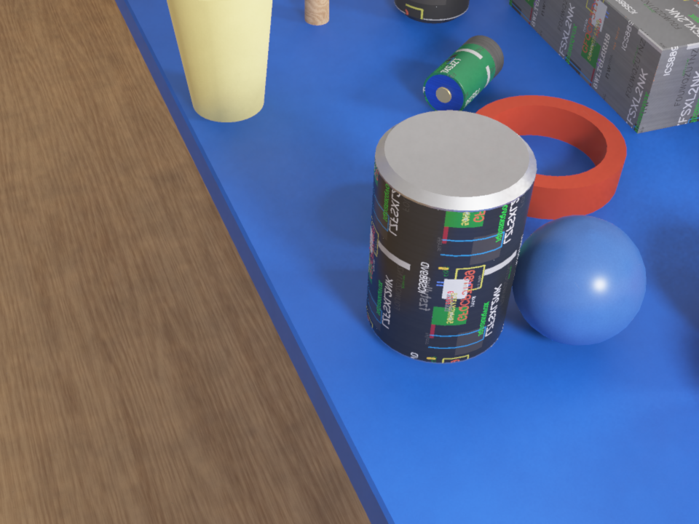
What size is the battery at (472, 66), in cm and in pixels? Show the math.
Actual size ≈ 6.8 cm
Edges: (430, 106), (497, 44)
Size in the image = √((497 - 430)² + (106 - 44)²) = 91 px
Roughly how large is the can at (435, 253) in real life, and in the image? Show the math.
Actual size ≈ 12.6 cm
Edges: (413, 359), (466, 112)
Size in the image = √((466 - 413)² + (359 - 112)²) = 253 px
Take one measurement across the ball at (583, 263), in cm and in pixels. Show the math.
Actual size ≈ 6.4 cm
Edges: (566, 343), (594, 217)
Size in the image = √((594 - 566)² + (343 - 217)²) = 129 px
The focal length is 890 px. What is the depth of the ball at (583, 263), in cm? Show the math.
Depth = focal length · actual size / size in the image = 890 · 6.4 / 129 = 44.2 cm
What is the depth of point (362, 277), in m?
0.50
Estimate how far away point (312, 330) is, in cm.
47.1
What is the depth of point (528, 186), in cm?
39.3
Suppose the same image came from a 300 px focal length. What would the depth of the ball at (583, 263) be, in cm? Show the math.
Depth = focal length · actual size / size in the image = 300 · 6.4 / 129 = 14.9 cm
